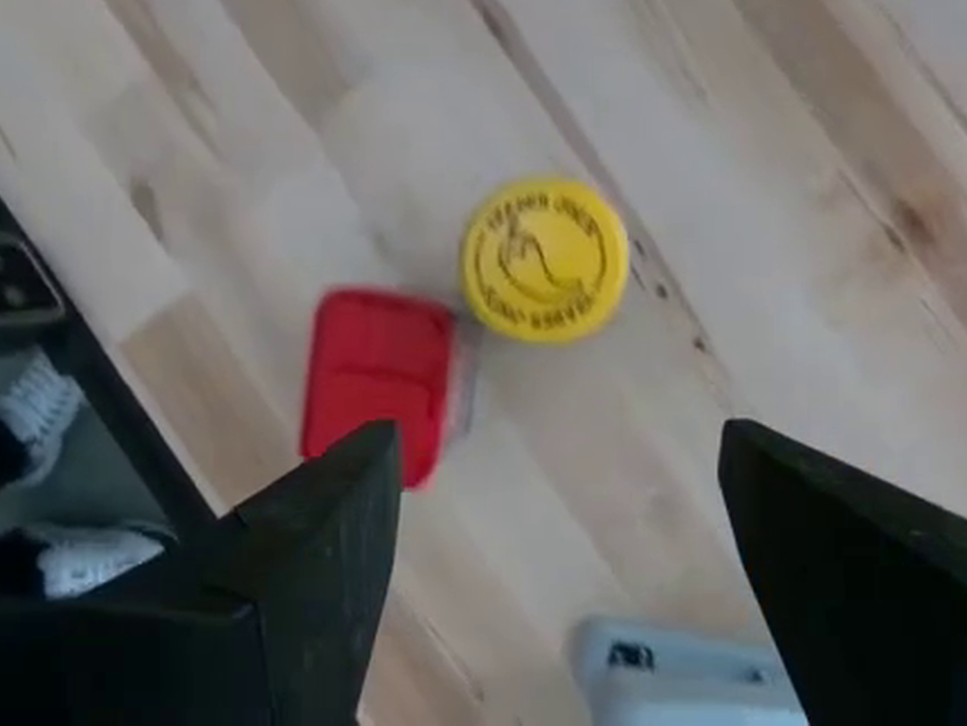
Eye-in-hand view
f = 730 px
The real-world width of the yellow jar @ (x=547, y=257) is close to 5 centimeters.
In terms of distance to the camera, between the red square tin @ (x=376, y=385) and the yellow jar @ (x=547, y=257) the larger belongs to the red square tin.
